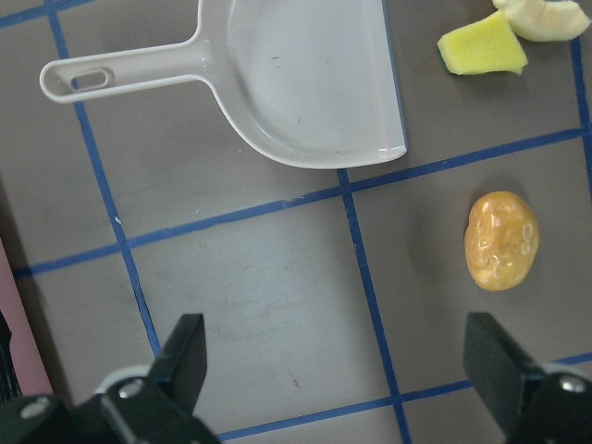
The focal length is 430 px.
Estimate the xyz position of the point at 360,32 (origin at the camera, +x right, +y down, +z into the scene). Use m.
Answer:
(0.053, -0.177, 0.408)

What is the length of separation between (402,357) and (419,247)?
12.2 centimetres

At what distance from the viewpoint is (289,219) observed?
443mm

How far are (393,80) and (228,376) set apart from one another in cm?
35.6

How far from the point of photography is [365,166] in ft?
1.41

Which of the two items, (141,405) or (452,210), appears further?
(452,210)

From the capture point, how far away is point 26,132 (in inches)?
17.14

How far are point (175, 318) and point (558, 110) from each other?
0.44 metres

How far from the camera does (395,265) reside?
448 mm

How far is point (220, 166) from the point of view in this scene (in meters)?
0.43

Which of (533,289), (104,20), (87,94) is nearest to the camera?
(87,94)

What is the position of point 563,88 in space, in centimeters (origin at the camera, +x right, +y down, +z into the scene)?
(24.9, -12.6, 41.3)

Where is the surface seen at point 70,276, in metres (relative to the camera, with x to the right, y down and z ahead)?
(-0.248, 0.060, 0.461)

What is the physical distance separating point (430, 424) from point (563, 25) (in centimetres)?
41.9

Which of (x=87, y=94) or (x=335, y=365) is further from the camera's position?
(x=335, y=365)

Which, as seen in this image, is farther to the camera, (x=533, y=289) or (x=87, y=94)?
(x=533, y=289)

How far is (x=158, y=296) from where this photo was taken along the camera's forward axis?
462mm

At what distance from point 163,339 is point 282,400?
0.485ft

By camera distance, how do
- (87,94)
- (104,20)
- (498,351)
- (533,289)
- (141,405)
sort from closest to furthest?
1. (141,405)
2. (498,351)
3. (87,94)
4. (104,20)
5. (533,289)

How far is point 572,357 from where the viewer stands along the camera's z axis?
1.508 feet

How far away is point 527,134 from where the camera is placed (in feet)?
1.38

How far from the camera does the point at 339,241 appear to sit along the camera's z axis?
0.45m

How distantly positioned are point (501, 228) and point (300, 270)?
7.77 inches
